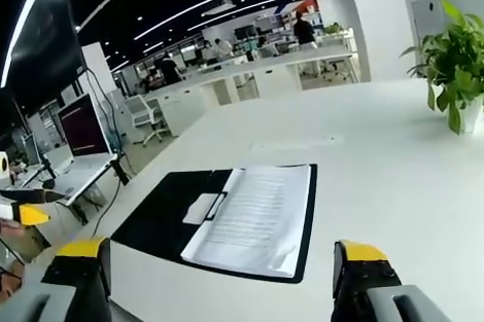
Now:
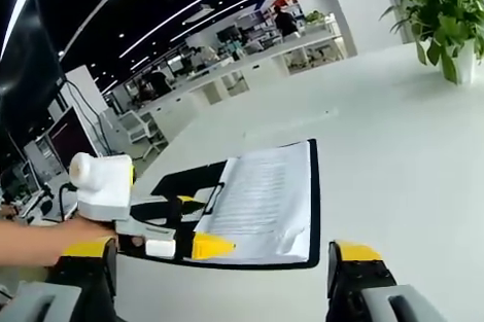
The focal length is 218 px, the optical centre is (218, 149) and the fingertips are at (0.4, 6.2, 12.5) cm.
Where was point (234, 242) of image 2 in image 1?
[231, 251]
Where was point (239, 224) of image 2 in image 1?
[237, 235]
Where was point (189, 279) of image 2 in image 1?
[188, 277]
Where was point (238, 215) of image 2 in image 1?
[237, 226]
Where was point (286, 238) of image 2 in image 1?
[278, 255]
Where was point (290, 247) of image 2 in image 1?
[280, 263]
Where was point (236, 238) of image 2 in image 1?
[233, 247]
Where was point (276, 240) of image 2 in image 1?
[269, 255]
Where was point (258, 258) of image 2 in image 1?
[252, 269]
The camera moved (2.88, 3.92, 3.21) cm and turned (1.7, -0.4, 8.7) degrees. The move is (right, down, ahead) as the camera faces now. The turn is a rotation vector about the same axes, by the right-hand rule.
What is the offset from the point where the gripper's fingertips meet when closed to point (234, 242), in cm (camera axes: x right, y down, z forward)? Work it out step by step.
Same point in image 1: (231, 251)
Lens distortion: too large to triangulate
Depth by eye ≈ 32.0 cm
Right of the camera ≈ 2.5 cm
Down from the camera ≈ 14.6 cm
Offset = (right, down, depth) - fingertips = (2.5, 14.6, 32.0) - (0.4, 6.2, 12.5) = (2.1, 8.4, 19.5) cm
Between the fingers? no
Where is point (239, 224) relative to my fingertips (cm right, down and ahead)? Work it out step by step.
Same point in image 1: (237, 235)
Lens distortion: too large to triangulate
Depth by eye ≈ 34.9 cm
Right of the camera ≈ 3.6 cm
Down from the camera ≈ 12.6 cm
Offset = (right, down, depth) - fingertips = (3.6, 12.6, 34.9) - (0.4, 6.2, 12.5) = (3.2, 6.4, 22.4) cm
Between the fingers? no
